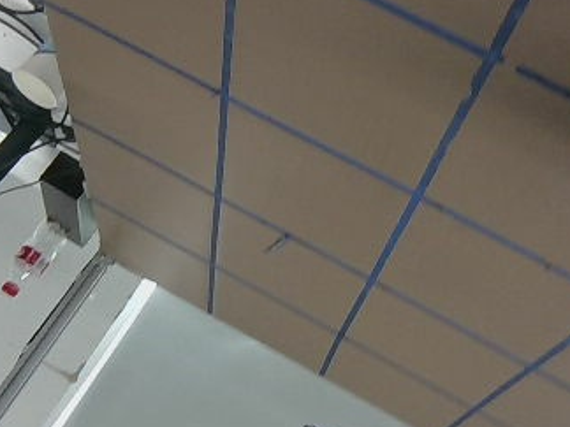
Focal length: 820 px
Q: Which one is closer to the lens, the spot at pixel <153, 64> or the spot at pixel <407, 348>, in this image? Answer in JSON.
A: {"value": "spot at pixel <153, 64>"}
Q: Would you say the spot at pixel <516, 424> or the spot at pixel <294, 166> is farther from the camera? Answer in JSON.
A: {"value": "spot at pixel <516, 424>"}
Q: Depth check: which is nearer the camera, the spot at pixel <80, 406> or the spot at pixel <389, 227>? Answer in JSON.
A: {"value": "spot at pixel <389, 227>"}
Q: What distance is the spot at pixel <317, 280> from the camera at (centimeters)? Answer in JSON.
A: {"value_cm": 118}
